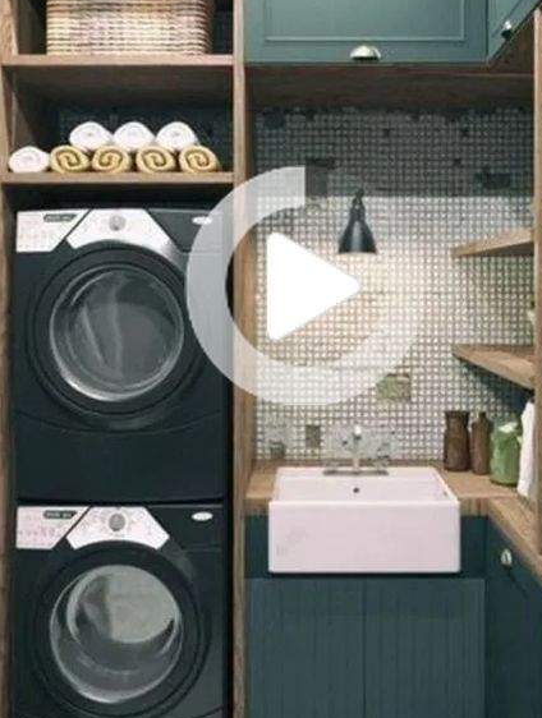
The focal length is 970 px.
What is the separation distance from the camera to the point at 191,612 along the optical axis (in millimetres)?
2754

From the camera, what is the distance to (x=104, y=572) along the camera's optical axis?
2.81 metres

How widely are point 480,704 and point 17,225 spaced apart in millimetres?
1856

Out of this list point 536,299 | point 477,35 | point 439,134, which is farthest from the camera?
point 439,134

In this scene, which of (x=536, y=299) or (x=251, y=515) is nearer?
(x=536, y=299)

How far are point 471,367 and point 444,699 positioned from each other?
1.07 meters

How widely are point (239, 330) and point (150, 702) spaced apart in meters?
1.07

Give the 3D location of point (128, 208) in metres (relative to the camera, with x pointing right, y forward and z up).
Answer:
(-0.39, 2.68, 0.42)

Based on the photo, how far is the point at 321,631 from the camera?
2.72m

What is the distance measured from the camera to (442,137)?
3207mm

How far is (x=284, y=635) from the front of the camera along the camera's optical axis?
2732 mm

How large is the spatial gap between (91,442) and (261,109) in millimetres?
1253

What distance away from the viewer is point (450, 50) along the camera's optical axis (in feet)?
8.63

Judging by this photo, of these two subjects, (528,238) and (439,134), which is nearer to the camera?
(528,238)

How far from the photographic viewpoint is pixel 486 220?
3223 millimetres

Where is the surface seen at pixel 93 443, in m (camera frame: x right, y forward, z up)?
(-0.49, 2.73, -0.23)

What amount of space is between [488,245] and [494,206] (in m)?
0.59

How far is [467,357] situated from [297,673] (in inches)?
41.4

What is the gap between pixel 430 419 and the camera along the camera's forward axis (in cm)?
328

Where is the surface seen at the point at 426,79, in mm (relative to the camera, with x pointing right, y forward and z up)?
(462, 2823, 831)

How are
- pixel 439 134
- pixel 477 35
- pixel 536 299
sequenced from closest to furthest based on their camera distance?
pixel 536 299, pixel 477 35, pixel 439 134

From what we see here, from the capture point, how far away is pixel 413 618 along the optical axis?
2.71 meters

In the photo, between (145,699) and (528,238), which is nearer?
(528,238)
